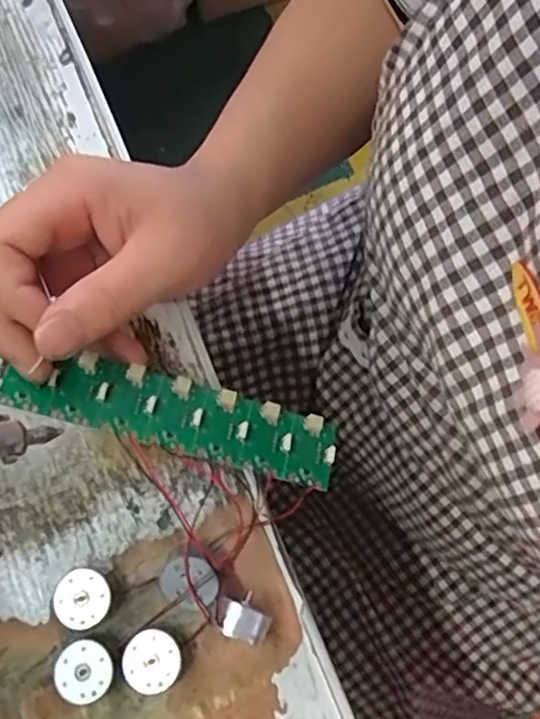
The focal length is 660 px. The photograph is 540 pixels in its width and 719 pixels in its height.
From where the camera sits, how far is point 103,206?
246mm

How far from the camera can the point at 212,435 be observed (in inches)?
10.72

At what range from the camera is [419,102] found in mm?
268

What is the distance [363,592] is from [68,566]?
249mm

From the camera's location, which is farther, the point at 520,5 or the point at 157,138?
the point at 157,138

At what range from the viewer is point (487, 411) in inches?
10.25

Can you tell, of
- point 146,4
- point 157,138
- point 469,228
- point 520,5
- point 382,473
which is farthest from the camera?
point 157,138

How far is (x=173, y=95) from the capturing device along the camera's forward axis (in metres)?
1.264

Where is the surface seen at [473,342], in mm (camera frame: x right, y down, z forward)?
(82, -7, 262)

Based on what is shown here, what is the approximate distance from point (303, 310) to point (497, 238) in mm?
211

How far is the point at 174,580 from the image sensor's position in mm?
266

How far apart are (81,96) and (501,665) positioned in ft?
1.451

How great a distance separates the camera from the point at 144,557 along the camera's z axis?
28.4 cm

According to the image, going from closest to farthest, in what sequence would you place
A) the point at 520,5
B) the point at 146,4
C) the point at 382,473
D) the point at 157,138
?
1. the point at 520,5
2. the point at 382,473
3. the point at 146,4
4. the point at 157,138

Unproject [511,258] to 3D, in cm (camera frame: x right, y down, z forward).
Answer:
(9.1, -3.8, 24.7)

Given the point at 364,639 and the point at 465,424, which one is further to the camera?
the point at 364,639

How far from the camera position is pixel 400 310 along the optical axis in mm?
300

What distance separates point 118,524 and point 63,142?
7.88 inches

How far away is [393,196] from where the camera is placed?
28.2cm

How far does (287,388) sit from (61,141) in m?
0.215

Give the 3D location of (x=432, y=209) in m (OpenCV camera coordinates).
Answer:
(0.066, -0.061, 0.264)

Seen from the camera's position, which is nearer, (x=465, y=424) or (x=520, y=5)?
(x=520, y=5)

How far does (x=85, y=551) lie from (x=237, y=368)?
190mm
